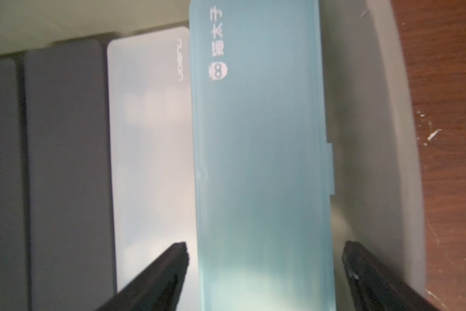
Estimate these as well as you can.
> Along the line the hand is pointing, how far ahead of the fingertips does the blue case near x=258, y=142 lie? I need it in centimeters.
about 2.7 cm
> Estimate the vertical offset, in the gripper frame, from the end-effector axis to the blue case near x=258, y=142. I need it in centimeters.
up: 4.8 cm
